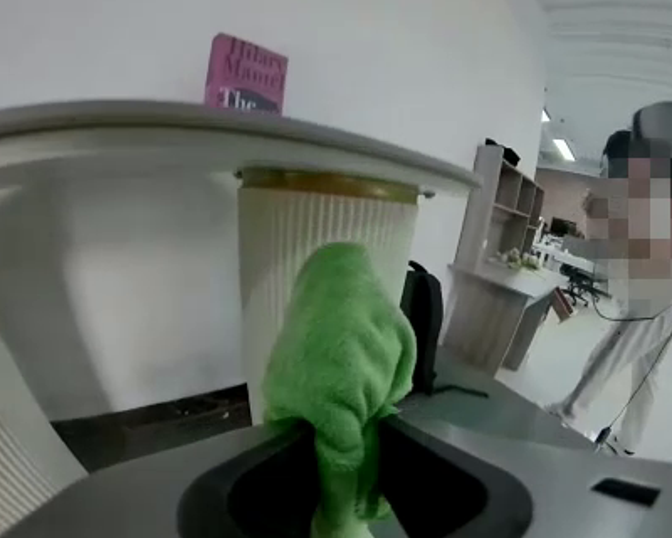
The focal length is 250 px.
camera range to point (488, 74): 0.969 m
camera range to the cloth seen at (340, 353): 0.088 m
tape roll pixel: not in the image
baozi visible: no
